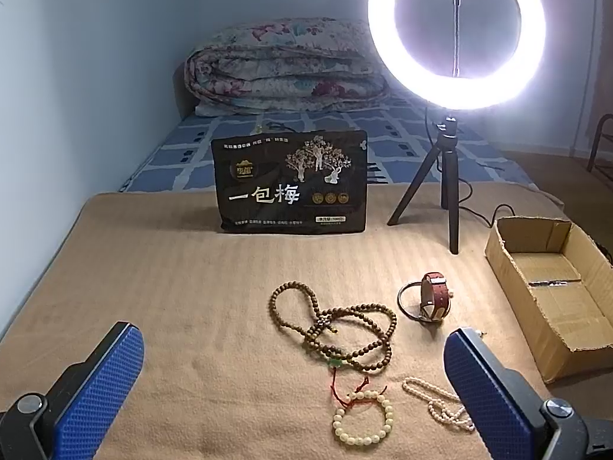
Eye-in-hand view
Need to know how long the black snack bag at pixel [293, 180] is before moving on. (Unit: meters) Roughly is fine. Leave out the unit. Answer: 0.23
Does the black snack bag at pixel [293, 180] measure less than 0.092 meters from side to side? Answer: No.
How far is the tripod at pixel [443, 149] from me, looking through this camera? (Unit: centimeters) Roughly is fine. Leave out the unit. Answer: 51
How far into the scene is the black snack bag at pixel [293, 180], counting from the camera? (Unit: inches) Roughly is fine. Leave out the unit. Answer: 22
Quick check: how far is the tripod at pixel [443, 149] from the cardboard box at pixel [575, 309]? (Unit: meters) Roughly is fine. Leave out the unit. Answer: 0.31
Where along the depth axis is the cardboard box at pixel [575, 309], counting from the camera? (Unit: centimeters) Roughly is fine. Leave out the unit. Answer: 38
